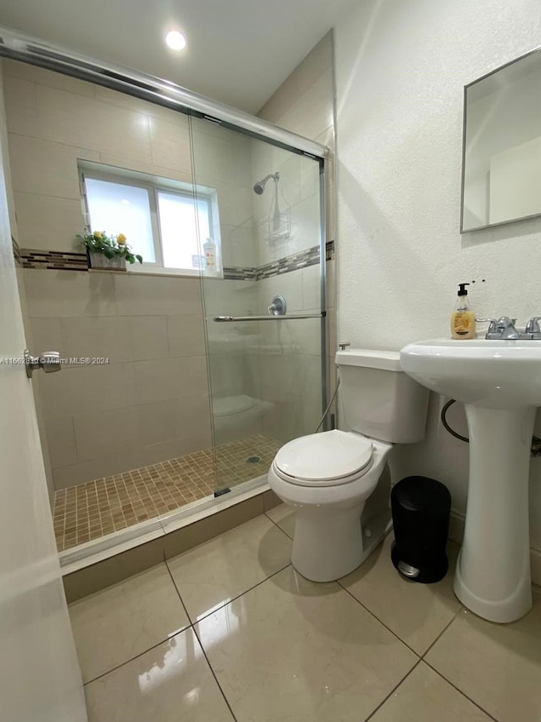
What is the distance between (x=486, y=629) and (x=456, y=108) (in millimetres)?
1752

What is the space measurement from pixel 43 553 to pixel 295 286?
1.61 meters

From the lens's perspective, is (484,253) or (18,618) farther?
(484,253)

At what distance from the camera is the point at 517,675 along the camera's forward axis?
2.61 feet

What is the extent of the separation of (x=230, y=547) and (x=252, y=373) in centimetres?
94

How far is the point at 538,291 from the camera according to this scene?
950mm

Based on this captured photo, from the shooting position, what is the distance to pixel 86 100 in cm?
167

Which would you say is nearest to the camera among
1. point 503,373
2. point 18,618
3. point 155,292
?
point 18,618

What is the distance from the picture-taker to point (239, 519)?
1.42 meters

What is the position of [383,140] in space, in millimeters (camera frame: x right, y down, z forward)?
(504, -985, 1334)

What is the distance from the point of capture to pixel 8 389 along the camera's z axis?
46cm

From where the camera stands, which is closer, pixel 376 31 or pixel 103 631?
pixel 103 631

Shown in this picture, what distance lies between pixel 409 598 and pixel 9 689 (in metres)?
1.14

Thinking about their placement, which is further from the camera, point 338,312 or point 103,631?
point 338,312

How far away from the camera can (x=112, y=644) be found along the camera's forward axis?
0.93 m

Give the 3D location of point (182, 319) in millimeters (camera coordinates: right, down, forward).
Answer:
(-605, -284, 2059)

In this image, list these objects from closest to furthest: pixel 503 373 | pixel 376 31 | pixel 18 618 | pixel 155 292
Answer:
1. pixel 18 618
2. pixel 503 373
3. pixel 376 31
4. pixel 155 292

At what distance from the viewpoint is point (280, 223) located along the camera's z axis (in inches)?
72.6

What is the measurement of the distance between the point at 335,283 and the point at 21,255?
1.66 m

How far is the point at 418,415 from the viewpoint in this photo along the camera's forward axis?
1236 millimetres

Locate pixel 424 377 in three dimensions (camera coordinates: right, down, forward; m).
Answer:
(0.43, 0.05, 0.83)

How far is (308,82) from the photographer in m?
1.65

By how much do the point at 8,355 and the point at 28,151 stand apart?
1.74 meters
